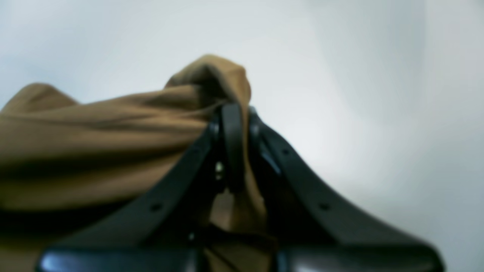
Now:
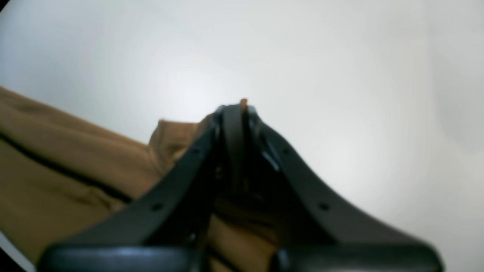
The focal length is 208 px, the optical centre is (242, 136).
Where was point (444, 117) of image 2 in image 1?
[350, 109]
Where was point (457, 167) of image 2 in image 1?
[377, 161]
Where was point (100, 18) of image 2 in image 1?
out of view
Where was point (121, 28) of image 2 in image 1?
out of view
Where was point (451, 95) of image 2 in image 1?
[350, 83]
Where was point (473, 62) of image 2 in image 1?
[362, 42]
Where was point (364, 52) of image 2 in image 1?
[255, 59]
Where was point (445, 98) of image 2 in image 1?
[346, 88]
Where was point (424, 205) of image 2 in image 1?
hidden
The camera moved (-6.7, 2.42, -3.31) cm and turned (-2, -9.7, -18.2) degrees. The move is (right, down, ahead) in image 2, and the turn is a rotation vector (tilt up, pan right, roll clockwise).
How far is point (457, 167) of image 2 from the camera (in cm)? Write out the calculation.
Same point in image 1: (377, 161)
Lens distortion: small
Without the rotation = (377, 161) rotated by (2, 9.7, 18.2) degrees = (416, 209)
Parallax in y = 209 - 167 = 42 px
Pixels from centre = 209 - 136 = 73 px
Depth = (focal length * move down - pixels from centre * move ahead) / parallax = (208 * 2.42 - 73 * (-3.31)) / 42 = (503.36 - (-241.63)) / 42 = 744.99 / 42 = 17.7 cm
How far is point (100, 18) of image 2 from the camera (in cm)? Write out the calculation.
Same point in image 1: out of view, so can't triangulate
Depth ≈ 31.6 cm
